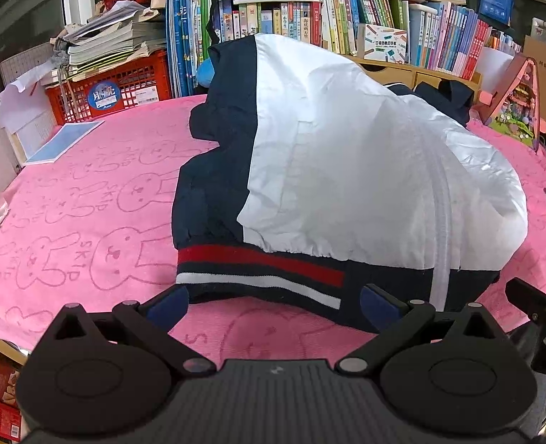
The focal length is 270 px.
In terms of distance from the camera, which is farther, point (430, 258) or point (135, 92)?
point (135, 92)

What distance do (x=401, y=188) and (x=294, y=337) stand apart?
128 mm

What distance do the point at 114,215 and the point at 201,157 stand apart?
127 millimetres

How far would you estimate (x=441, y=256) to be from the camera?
148 millimetres

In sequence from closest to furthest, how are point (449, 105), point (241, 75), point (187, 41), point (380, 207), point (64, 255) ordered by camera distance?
point (380, 207) → point (64, 255) → point (241, 75) → point (449, 105) → point (187, 41)

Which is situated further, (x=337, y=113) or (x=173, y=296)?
(x=337, y=113)

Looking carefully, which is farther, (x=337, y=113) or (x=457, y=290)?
(x=337, y=113)

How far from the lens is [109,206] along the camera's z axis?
0.268 meters

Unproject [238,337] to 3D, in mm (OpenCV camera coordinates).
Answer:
(-24, 78, 167)

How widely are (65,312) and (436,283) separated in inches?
7.90

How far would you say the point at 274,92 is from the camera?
11.47 inches

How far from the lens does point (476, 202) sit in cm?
14.5

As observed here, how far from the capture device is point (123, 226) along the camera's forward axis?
0.800 ft

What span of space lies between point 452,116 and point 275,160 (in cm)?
36.6

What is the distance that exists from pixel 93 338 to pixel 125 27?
1.910 ft

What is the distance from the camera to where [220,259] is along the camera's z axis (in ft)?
0.595

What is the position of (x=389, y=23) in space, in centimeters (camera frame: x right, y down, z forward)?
(29.5, -50.6, 48.8)

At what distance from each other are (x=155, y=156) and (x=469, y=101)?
1.954 feet

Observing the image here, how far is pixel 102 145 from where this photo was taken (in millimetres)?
398

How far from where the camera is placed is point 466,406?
34 millimetres

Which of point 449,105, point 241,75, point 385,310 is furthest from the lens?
point 449,105

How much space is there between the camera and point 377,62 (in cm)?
51.0

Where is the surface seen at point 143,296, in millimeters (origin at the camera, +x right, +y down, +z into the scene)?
(-102, 58, 186)
